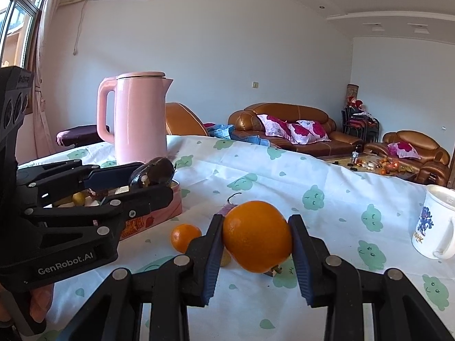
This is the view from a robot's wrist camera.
If the robot clears objects from right to left in the image, which does it pick first, the pink kettle or the orange at <255, 230>?
the orange
If an outpainting tool extended the scene outward past the orange at <255, 230>, away from the pink kettle, which border would grow, right or left?
right
If both were identical tools, which would look smaller to this wrist camera, the pink kettle or the orange at <255, 230>?
the pink kettle
